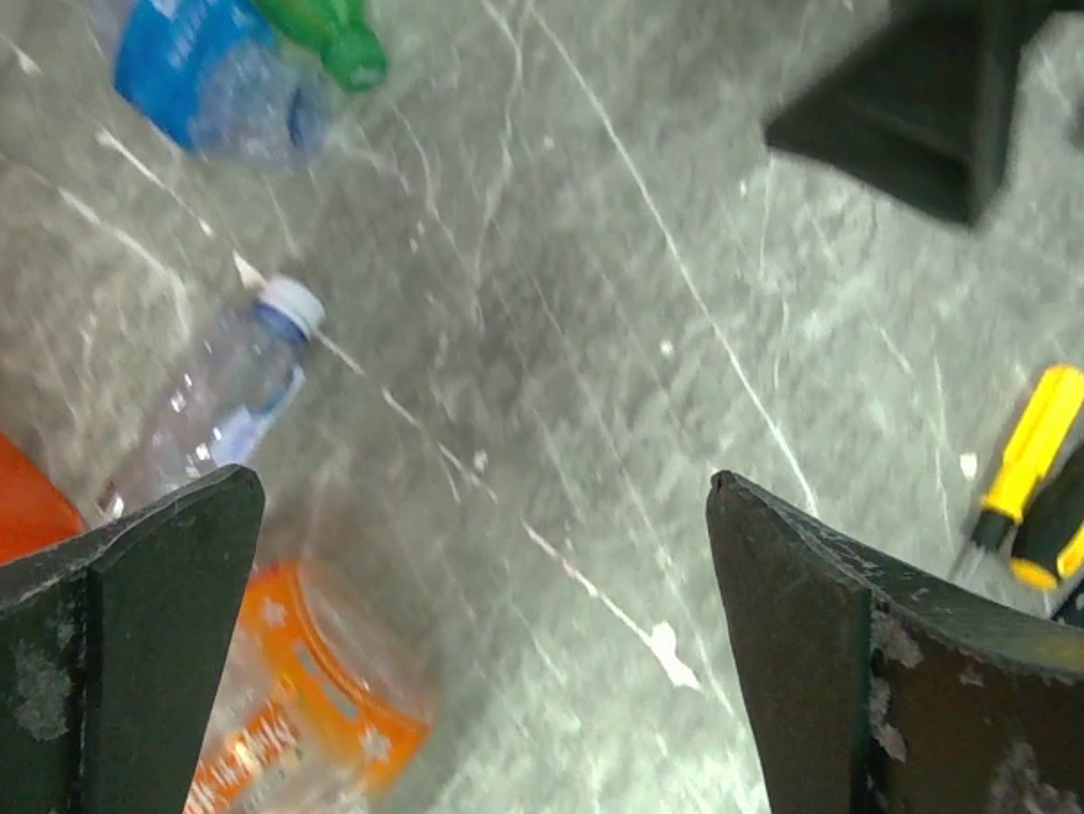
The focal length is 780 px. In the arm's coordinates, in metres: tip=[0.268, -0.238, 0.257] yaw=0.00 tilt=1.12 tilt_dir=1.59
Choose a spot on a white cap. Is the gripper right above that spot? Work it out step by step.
White cap: at (285, 294)
Going straight down, the gripper lands at: (520, 542)
Error right in the picture ≈ -0.115 m
Error up in the picture ≈ 0.116 m
Picture right, in the arm's axes = (cos(yaw), sin(yaw)) = (cos(0.00), sin(0.00)) = (1.000, 0.000)
Picture up, in the arm's axes = (-sin(yaw), cos(yaw)) = (0.000, 1.000)
Move = error right * picture right + error up * picture up = -0.115 * (1.000, 0.000) + 0.116 * (0.000, 1.000) = (-0.115, 0.116) m
New position = tip + move = (0.268, -0.238) + (-0.115, 0.116) = (0.153, -0.122) m
Distance to move = sqrt((-0.115)^2 + 0.116^2) = 0.163 m
Lined up (within 0.02 m)? 0.163 >= 0.02, so no
